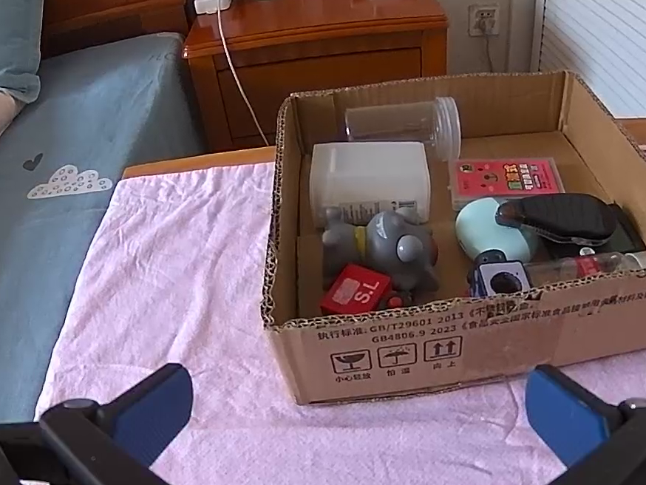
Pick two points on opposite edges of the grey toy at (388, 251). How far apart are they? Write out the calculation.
Actual size ≈ 6.9 cm
Endpoints: (323, 251), (436, 252)
Size in the image = √((436 - 323)² + (252 - 251)²) = 113 px
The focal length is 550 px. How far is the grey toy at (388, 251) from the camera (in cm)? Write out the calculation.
Depth = focal length · actual size / size in the image = 550 · 6.9 / 113 = 33.6 cm
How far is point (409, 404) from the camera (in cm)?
30.7
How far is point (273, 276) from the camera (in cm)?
28.4
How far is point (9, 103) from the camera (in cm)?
78.7
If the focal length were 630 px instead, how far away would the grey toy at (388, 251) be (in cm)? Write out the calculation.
Depth = focal length · actual size / size in the image = 630 · 6.9 / 113 = 38.5 cm
